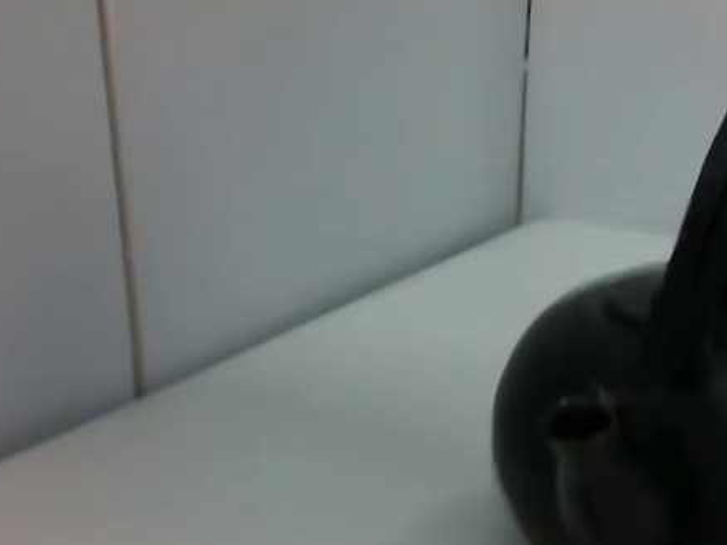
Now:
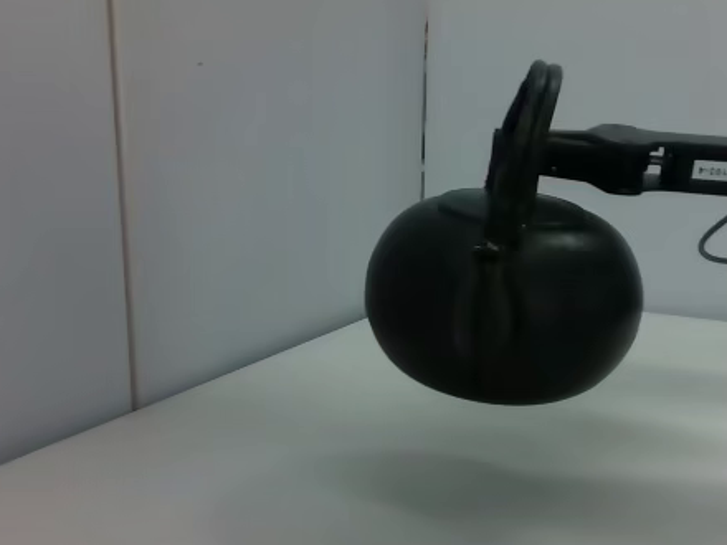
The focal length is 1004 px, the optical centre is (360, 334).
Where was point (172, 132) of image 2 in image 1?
[183, 14]
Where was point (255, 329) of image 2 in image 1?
[306, 280]
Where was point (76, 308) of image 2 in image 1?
[48, 264]
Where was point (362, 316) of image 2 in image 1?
[446, 256]
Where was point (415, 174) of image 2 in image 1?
[516, 72]
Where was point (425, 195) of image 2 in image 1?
[527, 100]
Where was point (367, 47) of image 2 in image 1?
out of view
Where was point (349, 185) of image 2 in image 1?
[431, 88]
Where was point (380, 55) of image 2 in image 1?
out of view
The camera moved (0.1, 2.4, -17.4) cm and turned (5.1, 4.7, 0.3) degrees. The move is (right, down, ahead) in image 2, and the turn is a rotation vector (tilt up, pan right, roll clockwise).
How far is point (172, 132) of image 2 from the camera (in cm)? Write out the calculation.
Match in image 1: (183, 14)
Lens distortion: small
Without the rotation = (183, 14) rotated by (-5.1, -4.7, -0.3) degrees = (101, 106)
Shift in x = 101 - 172 = -71 px
Pixels from centre = 101 - 360 = -259 px
Depth = (focal length × move right - pixels from centre × move ahead) / shift = (1004 × 0.1 - (-259) × (-17.4)) / (-71) = (100.4 - 4506.6) / (-71) = -4406.2 / (-71) = 62.1 cm
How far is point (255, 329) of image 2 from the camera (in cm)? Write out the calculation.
Match in image 1: (306, 280)
Lens distortion: small
Without the rotation = (306, 280) rotated by (-5.1, -4.7, -0.3) degrees = (223, 370)
Shift in y = 370 - 329 = 41 px
Pixels from centre = 370 - 334 = 36 px
Depth = (focal length × move down - pixels from centre × move ahead) / shift = (1004 × 2.4 - 36 × (-17.4)) / 41 = (2409.6 - (-626.4)) / 41 = 3036 / 41 = 74.0 cm
